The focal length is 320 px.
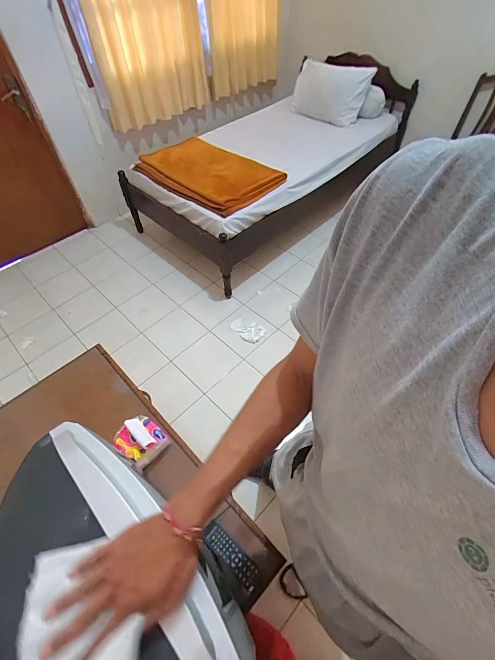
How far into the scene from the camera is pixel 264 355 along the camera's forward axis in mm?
1815

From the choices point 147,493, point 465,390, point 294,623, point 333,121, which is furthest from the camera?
point 333,121

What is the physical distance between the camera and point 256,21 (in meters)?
2.134

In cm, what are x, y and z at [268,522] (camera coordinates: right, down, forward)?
(8.2, 76.6, 126.2)

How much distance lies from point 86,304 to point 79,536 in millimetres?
1860

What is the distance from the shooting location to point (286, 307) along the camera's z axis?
196.7 cm

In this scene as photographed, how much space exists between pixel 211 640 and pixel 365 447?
313mm

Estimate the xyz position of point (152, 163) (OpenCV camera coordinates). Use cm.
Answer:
(-61.4, -107.9, 205.1)

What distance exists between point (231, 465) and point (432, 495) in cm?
24.4

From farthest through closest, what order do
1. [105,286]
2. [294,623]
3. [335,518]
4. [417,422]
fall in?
1. [105,286]
2. [294,623]
3. [335,518]
4. [417,422]

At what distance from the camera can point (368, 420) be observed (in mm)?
255

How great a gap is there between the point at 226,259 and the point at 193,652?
5.587ft

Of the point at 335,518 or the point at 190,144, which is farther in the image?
the point at 190,144

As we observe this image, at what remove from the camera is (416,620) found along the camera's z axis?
0.258 m

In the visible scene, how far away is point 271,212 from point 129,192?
110.0cm

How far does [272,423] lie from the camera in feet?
1.413

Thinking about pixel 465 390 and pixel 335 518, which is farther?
pixel 335 518

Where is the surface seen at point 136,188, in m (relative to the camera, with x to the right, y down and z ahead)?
(-0.750, -0.960, 2.143)

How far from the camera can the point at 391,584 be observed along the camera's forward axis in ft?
0.901

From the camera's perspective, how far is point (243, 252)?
75.97 inches

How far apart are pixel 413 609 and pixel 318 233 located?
7.785ft

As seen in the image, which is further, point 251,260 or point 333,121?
point 333,121

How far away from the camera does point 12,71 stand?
1.916m
